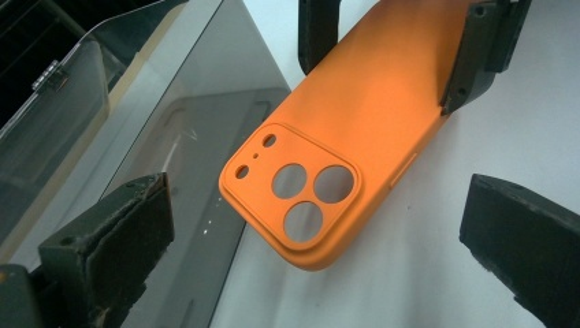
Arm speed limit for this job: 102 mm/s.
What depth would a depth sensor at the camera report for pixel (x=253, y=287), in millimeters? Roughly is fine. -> 181 millimeters
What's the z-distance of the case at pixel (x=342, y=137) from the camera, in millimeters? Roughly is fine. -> 135 millimeters
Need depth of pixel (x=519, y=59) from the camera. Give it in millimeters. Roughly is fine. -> 188 millimeters
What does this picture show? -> An orange phone case with camera cutouts sits between dark gripper fingers above a white surface, next to a clear, see-through box or panel.
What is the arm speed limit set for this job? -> 102 mm/s
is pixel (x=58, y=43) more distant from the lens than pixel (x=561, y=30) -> Yep
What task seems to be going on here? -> A robot seems to be handling a phone case beside a clear container.
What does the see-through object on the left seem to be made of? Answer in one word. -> Plastic
